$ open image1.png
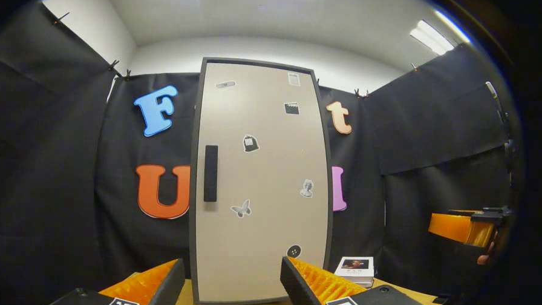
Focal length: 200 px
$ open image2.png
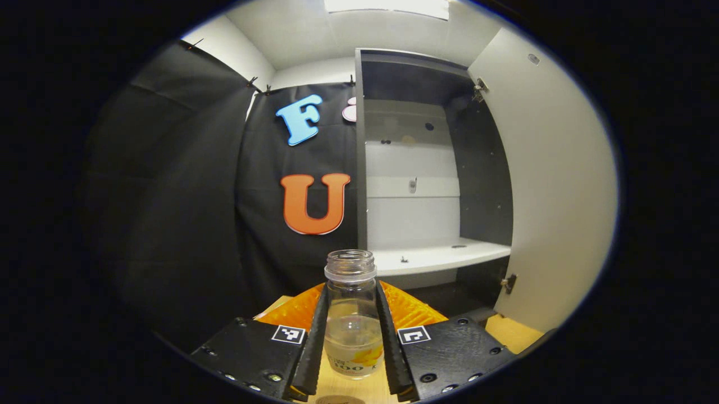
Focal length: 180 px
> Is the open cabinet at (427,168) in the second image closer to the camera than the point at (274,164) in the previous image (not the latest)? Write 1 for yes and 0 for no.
0
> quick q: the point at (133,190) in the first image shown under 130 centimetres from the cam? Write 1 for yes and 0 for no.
1
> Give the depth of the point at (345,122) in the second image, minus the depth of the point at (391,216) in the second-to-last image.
-23.3 centimetres
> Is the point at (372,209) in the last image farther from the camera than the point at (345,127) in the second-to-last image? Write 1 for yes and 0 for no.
0
